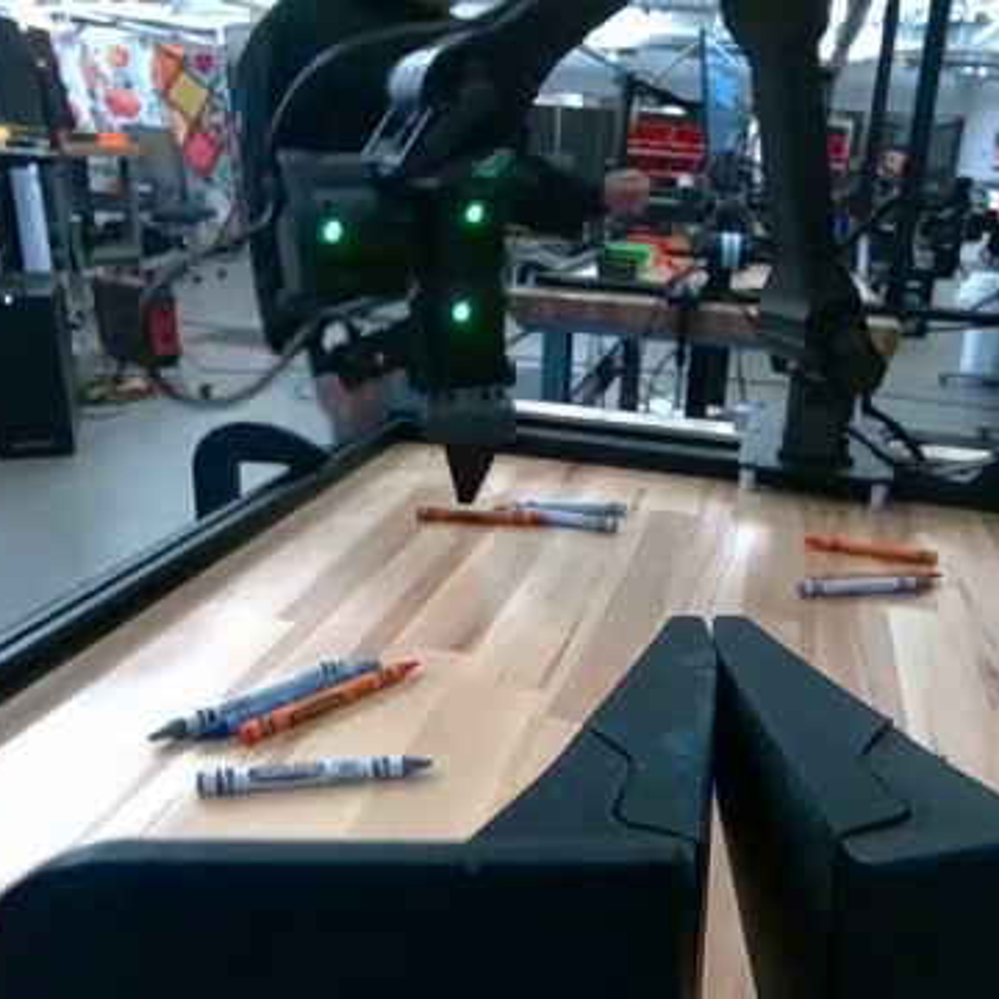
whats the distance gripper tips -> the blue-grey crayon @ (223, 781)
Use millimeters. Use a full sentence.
The gap between the jaw tips and the blue-grey crayon @ (223, 781) is about 318 millimeters.
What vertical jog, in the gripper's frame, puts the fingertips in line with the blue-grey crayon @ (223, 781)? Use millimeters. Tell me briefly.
The gripper should go 171 millimeters down.
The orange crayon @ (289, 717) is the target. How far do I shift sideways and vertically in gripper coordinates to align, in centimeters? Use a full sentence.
Move the gripper 16.6 centimeters to the left and 17.2 centimeters down.
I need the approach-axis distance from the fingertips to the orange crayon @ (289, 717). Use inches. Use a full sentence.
Moving straight along its axis, the tool tip reaches the level of the orange crayon @ (289, 717) after 9.9 inches.
